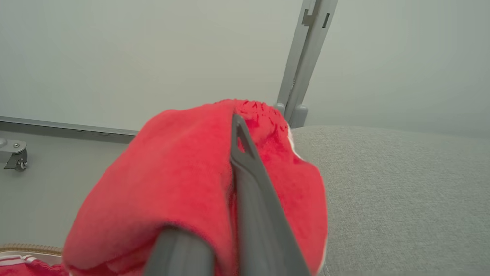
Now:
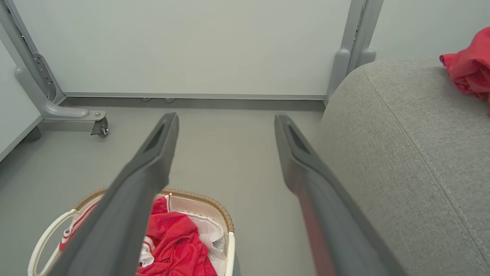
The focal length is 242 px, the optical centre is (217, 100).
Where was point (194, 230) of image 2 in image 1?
out of view
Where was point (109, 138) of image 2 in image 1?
[27, 173]
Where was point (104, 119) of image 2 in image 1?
[23, 151]
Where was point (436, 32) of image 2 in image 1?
[359, 97]
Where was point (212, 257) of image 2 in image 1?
out of view
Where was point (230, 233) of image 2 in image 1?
out of view
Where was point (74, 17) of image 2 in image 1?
[3, 37]
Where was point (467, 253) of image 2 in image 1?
out of view
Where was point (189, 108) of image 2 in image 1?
[127, 144]
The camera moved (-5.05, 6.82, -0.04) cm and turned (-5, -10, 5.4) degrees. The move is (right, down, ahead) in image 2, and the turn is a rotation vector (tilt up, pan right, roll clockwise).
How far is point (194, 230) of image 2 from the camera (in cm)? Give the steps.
Same point in image 1: out of view, so can't triangulate
Estimated depth ≈ 44.3 cm
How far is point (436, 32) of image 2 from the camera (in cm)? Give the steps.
Same point in image 1: (359, 97)
Lens distortion: too large to triangulate
Estimated depth ≈ 61.0 cm
